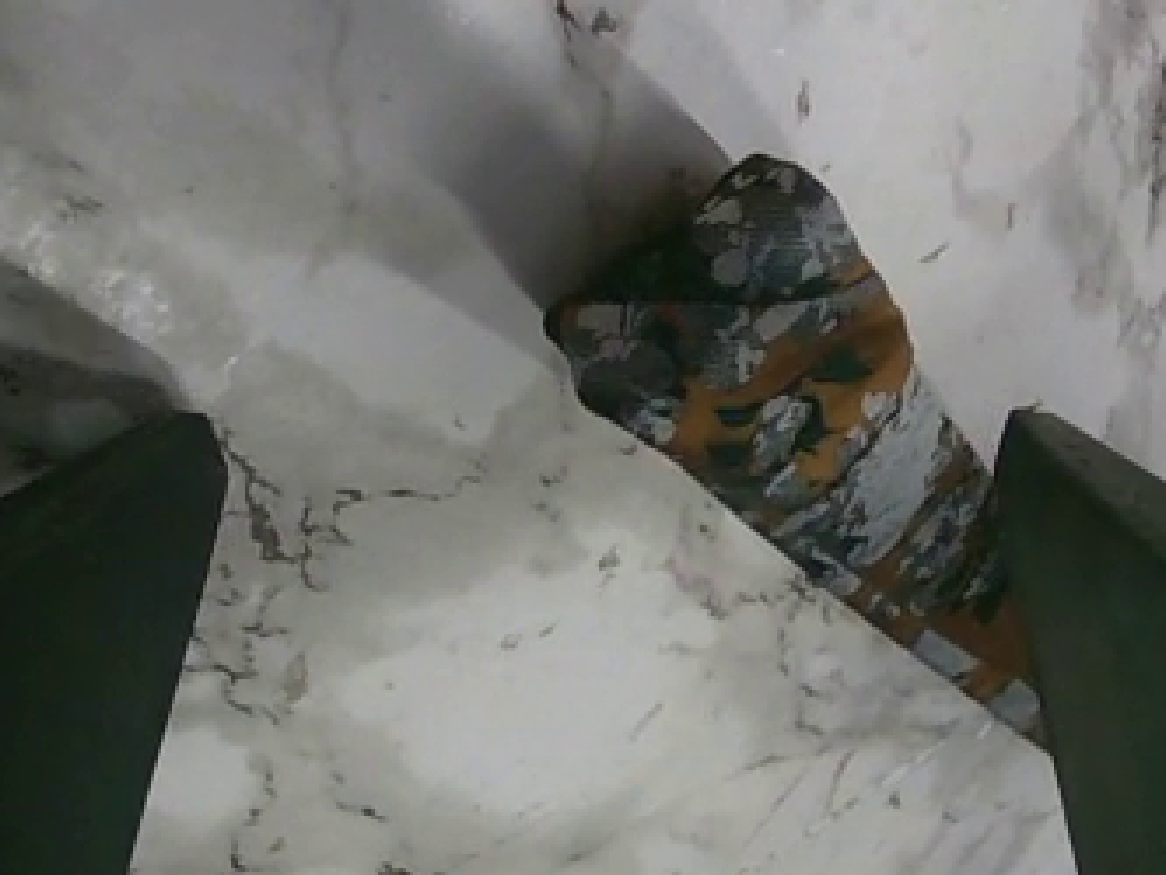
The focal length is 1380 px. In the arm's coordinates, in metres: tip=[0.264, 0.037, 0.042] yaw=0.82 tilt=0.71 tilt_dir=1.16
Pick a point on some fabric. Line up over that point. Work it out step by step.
Fabric: pixel (740, 341)
Going straight down, the gripper lands at: (574, 412)
Error right in the picture ≈ 0.017 m
Error up in the picture ≈ 0.007 m
Picture right, in the arm's axes = (cos(yaw), sin(yaw)) = (cos(0.82), sin(0.82)) = (0.682, 0.731)
Picture up, in the arm's axes = (-sin(yaw), cos(yaw)) = (-0.731, 0.682)
Move = error right · picture right + error up · picture up = 0.017 · (0.682, 0.731) + 0.007 · (-0.731, 0.682) = (0.006, 0.017) m
New position = tip + move = (0.264, 0.037) + (0.006, 0.017) = (0.270, 0.054) m
Distance to move = √(0.006² + 0.017²) = 0.018 m
Already lined up (within 0.02 m)? 0.018 < 0.02, so yes
